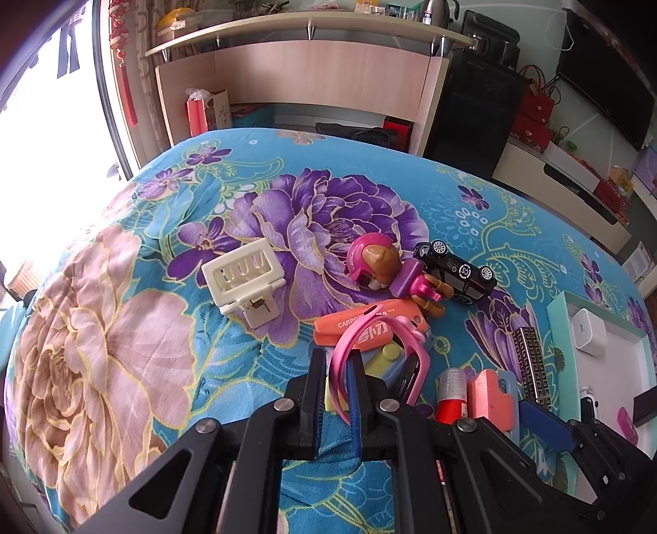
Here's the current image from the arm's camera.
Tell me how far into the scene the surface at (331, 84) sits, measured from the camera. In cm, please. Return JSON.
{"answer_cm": 98.5}
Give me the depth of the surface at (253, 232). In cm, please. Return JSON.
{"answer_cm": 20.7}
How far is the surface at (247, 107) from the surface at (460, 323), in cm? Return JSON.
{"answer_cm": 153.2}
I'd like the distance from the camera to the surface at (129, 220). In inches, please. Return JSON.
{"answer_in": 7.8}
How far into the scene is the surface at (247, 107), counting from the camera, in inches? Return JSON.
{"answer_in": 43.5}
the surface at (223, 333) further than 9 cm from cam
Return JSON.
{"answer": true}
